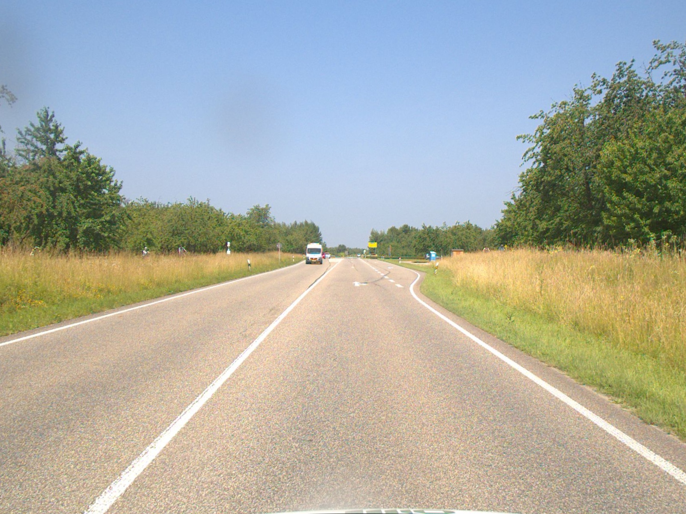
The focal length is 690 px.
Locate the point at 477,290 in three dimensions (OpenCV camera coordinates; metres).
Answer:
(5.23, 1.23, 26.70)

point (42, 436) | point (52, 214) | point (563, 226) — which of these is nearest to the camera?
point (42, 436)

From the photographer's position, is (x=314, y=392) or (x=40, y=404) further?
(x=314, y=392)

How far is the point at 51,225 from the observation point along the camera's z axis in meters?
42.4

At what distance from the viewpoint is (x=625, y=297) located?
14.6 meters

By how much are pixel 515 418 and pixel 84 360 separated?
621 centimetres

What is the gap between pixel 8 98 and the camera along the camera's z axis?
107 feet

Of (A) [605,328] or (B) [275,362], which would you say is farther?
(A) [605,328]

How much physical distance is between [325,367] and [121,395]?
113 inches

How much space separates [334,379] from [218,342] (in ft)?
12.8

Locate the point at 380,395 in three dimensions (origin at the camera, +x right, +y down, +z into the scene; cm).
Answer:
(41, 144, 752)

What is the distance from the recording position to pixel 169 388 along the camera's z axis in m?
7.80

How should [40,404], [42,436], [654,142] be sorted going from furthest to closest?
[654,142] > [40,404] > [42,436]

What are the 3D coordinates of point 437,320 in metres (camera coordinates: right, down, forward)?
(2.20, 1.41, 16.10)

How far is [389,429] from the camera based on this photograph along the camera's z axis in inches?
236

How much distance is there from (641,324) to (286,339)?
21.0 ft

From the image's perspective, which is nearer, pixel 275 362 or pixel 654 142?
pixel 275 362

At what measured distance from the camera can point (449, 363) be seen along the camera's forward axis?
9.84m

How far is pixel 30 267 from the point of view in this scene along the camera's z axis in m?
19.9

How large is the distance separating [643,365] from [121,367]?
6981 millimetres

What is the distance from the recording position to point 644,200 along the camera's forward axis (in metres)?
31.0

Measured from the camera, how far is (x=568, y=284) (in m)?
16.4

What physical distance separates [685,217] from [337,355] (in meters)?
26.4
